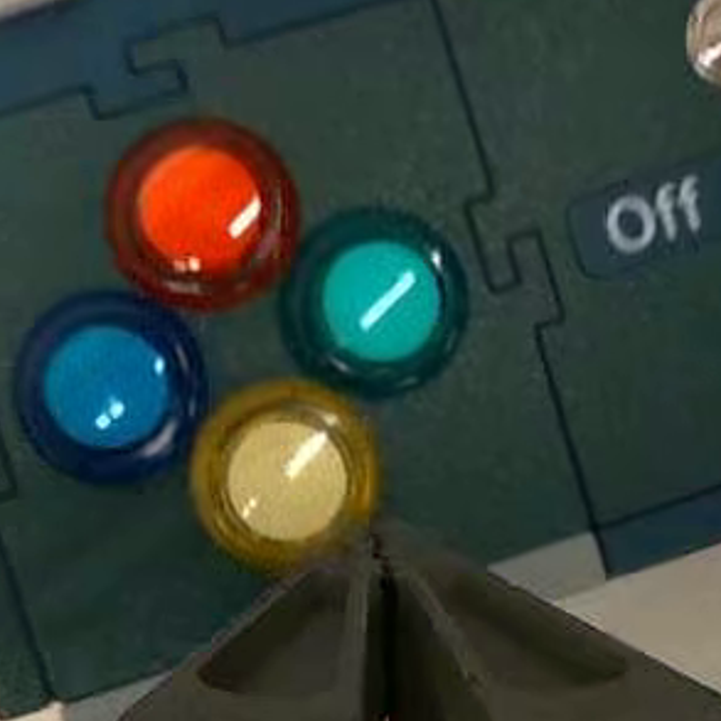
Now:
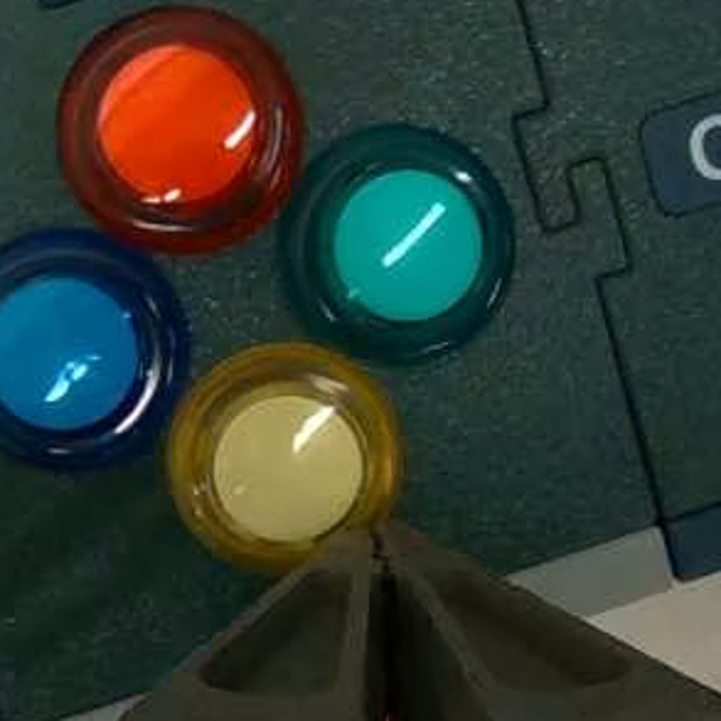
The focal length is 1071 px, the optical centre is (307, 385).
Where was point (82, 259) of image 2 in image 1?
[123, 314]
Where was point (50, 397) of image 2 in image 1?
[97, 424]
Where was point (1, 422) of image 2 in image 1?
[57, 444]
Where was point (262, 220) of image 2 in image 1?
[266, 283]
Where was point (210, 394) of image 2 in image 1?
[224, 423]
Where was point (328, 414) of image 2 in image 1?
[321, 439]
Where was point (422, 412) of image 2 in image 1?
[394, 435]
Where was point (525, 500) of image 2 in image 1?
[481, 509]
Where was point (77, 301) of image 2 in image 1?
[119, 347]
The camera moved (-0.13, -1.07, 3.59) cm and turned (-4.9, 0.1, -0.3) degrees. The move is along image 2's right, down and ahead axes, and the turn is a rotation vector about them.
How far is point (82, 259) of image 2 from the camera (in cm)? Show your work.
In image 1: (123, 314)
Lens distortion: small
Without the rotation = (123, 314) rotated by (4.9, -0.1, 0.3) degrees = (120, 220)
Disparity in y = 220 - 259 = -39 px
Pixels from centre = 220 - 385 = -165 px
Depth = (focal length · move down - pixels from centre · move ahead) / disparity = (1071 · (-1.07) - (-165) · 3.59) / (-39) = (-1145.97 - (-592.35)) / (-39) = -553.62 / (-39) = 14.2 cm
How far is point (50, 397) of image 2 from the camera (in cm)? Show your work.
In image 1: (97, 424)
Lens distortion: small
Without the rotation = (97, 424) rotated by (4.9, -0.1, 0.3) degrees = (95, 331)
Disparity in y = 331 - 397 = -66 px
Pixels from centre = 331 - 385 = -54 px
Depth = (focal length · move down - pixels from centre · move ahead) / disparity = (1071 · (-1.07) - (-54) · 3.59) / (-66) = (-1145.97 - (-193.86)) / (-66) = -952.11 / (-66) = 14.4 cm
